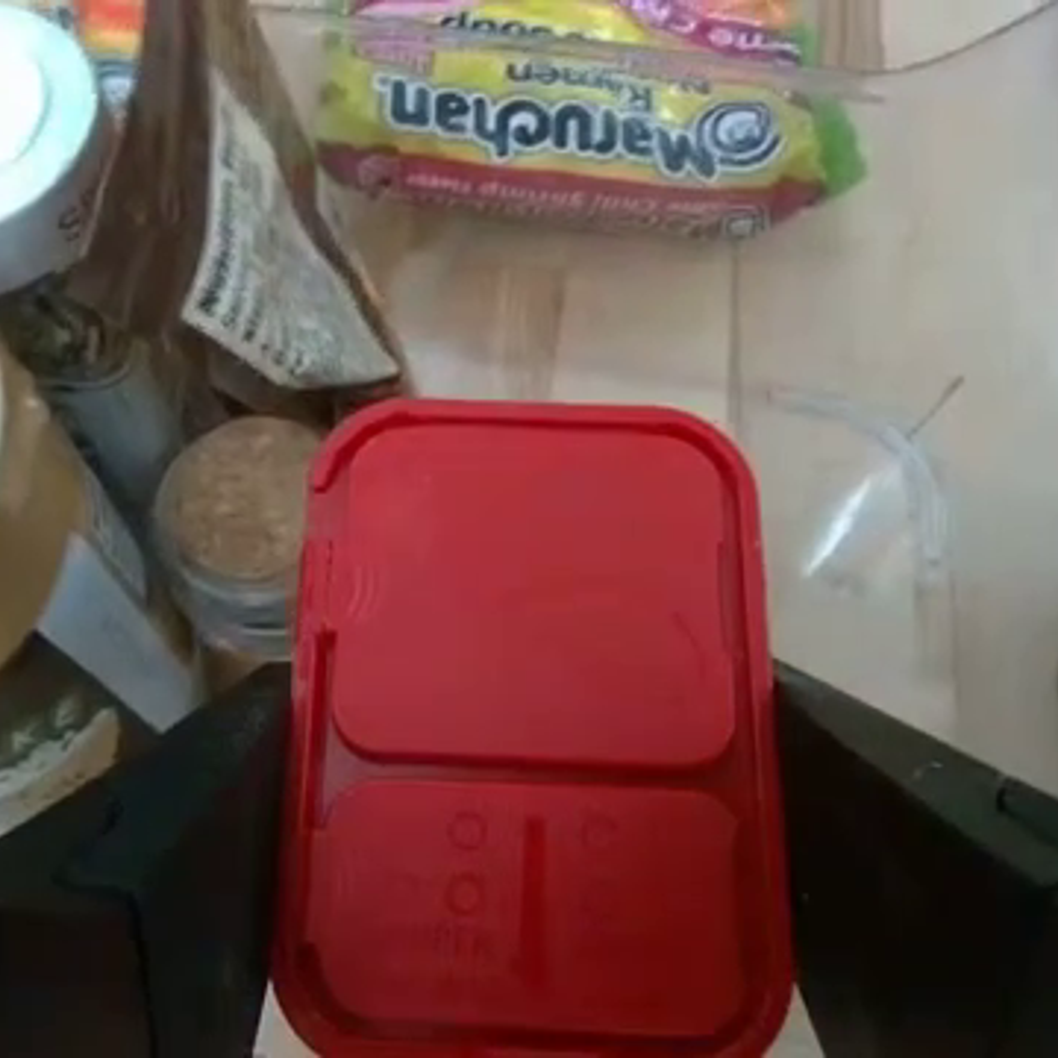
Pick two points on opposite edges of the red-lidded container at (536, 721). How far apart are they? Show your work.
Physical size ≈ 4.6 cm
Edge pixels: (292, 728), (774, 728)
Size in the image = 774 − 292 = 482 px
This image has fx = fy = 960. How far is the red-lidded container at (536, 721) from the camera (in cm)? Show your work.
Depth = focal length × physical size ÷ size in the image = 960 × 4.6 ÷ 482 = 9.2 cm
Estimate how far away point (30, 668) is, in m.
0.122
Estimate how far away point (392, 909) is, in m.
0.084
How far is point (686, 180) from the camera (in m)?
0.228
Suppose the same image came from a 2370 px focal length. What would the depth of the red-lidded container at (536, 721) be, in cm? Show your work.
Depth = focal length × physical size ÷ size in the image = 2370 × 4.6 ÷ 482 = 22.6 cm
